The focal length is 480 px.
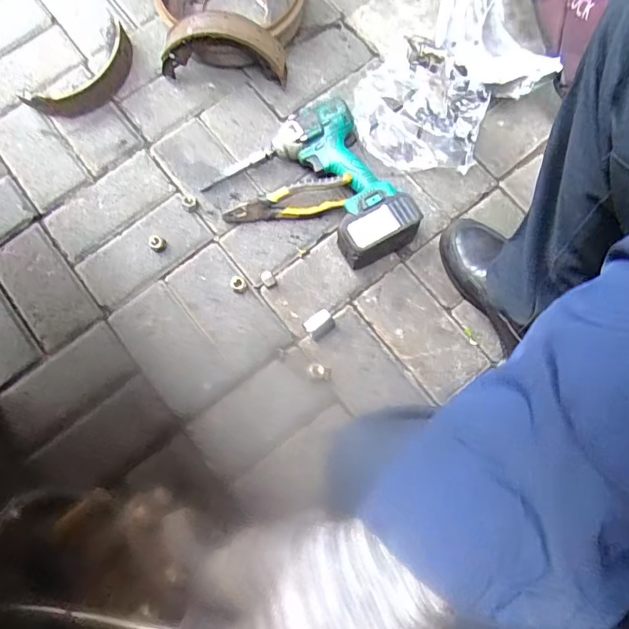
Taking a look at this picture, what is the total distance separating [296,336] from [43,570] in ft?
1.46

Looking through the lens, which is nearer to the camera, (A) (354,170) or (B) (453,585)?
(B) (453,585)

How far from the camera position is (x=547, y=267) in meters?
0.54

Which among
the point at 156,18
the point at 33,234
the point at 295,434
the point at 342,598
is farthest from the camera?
the point at 156,18

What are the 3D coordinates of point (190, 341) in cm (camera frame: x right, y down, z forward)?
(-17.6, 3.8, 68.9)

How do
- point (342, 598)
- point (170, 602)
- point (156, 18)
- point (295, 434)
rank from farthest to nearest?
1. point (156, 18)
2. point (295, 434)
3. point (170, 602)
4. point (342, 598)

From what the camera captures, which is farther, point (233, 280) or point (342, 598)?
point (233, 280)

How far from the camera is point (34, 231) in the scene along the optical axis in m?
0.76

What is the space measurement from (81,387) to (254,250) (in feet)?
1.04

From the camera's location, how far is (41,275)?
0.74 meters

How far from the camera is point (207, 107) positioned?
2.647 ft

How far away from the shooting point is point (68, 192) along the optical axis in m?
0.77

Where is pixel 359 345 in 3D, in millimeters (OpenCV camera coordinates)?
(66, 45, 701)

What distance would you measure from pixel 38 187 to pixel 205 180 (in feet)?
0.89

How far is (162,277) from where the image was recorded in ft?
2.40

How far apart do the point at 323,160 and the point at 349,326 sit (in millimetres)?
254

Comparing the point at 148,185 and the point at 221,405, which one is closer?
the point at 221,405

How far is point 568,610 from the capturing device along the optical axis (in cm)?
19.0

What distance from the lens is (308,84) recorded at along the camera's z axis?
803mm

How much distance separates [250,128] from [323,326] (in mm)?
352

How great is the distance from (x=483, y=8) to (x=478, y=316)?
0.50 metres

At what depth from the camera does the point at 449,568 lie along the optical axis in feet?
0.64

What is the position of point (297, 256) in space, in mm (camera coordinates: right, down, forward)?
(-25, -88, 730)
